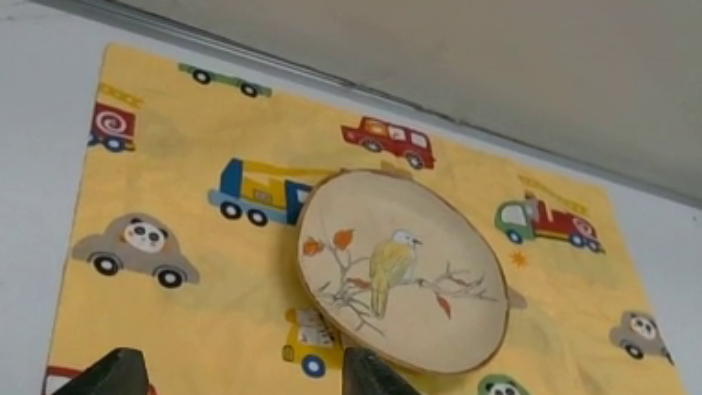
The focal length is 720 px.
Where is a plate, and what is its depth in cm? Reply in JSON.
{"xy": [399, 270], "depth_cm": 60.1}
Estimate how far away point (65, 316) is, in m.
0.474
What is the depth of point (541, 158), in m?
0.809
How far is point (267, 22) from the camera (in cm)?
70.7
